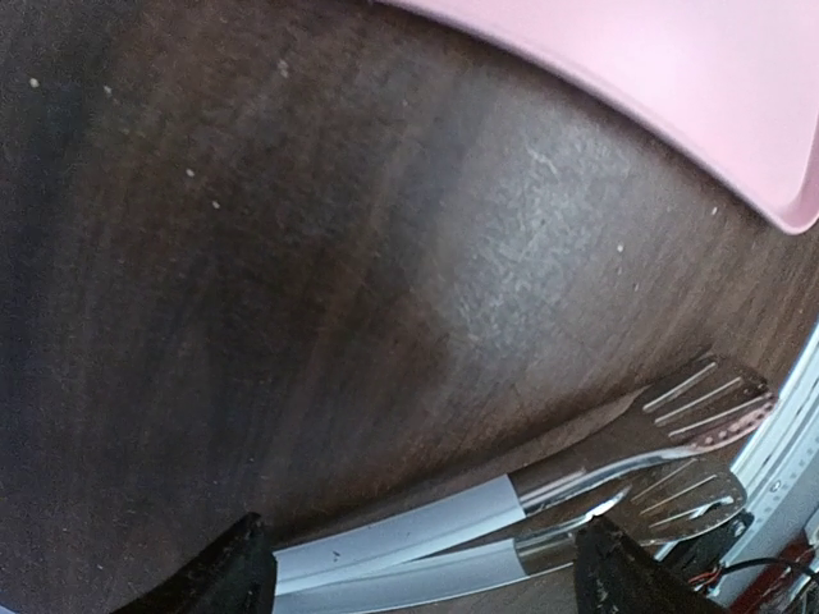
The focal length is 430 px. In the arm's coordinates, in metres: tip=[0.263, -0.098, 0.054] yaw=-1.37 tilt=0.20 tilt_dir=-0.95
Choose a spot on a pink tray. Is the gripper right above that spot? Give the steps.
Pink tray: at (718, 76)
Where the gripper would land: (398, 432)
Error right in the picture: about 0.116 m
Error up in the picture: about 0.126 m
Picture right, in the arm's axes = (cos(yaw), sin(yaw)) = (cos(-1.37), sin(-1.37)) = (0.199, -0.980)
Picture up, in the arm's axes = (-sin(yaw), cos(yaw)) = (0.980, 0.199)
Move = error right * picture right + error up * picture up = 0.116 * (0.199, -0.980) + 0.126 * (0.980, 0.199) = (0.147, -0.089) m
Target = tip + move = (0.263, -0.098) + (0.147, -0.089) = (0.410, -0.187) m
Length of the move = sqrt(0.147^2 + (-0.089)^2) = 0.172 m
Lined up (within 0.02 m)? 0.172 >= 0.02, so no
